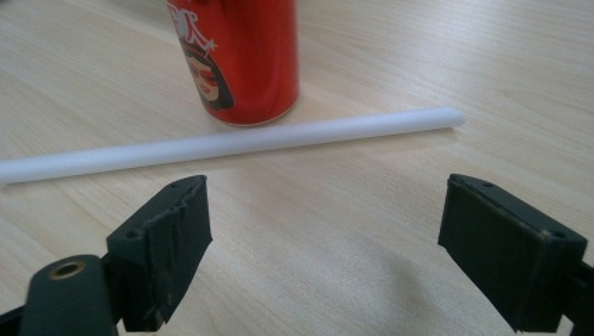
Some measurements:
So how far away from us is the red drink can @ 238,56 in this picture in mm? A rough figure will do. about 131 mm
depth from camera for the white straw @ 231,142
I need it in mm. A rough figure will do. about 155 mm
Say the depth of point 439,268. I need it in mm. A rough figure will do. about 121 mm
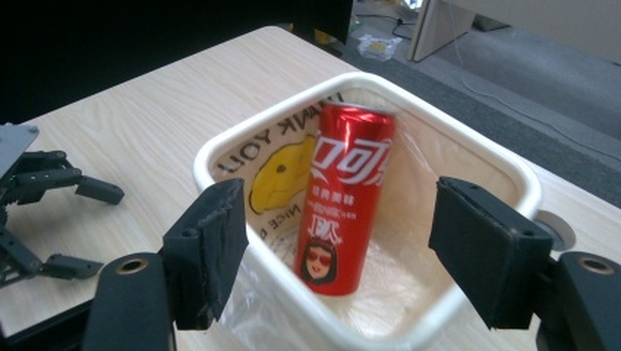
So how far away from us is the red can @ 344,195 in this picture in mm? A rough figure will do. about 222 mm
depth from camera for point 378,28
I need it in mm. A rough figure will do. about 1920 mm
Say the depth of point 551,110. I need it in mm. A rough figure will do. about 1472 mm
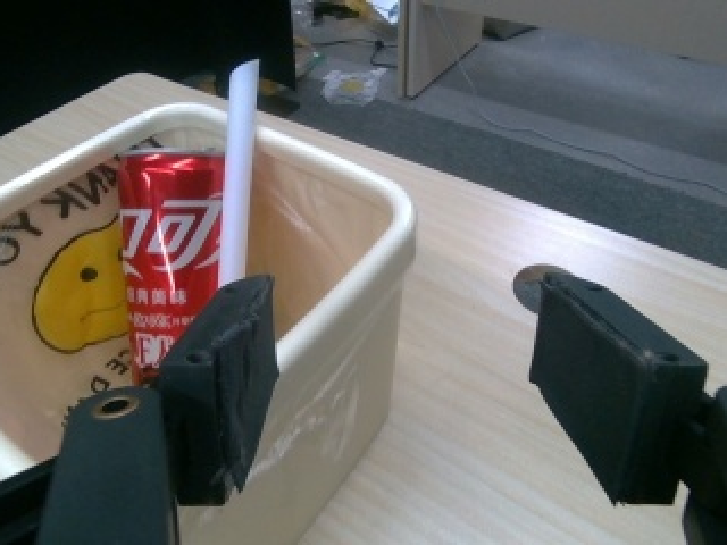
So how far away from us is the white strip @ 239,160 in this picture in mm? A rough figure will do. about 216 mm
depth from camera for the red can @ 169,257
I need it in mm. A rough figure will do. about 215 mm
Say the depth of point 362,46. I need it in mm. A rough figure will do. about 2052 mm
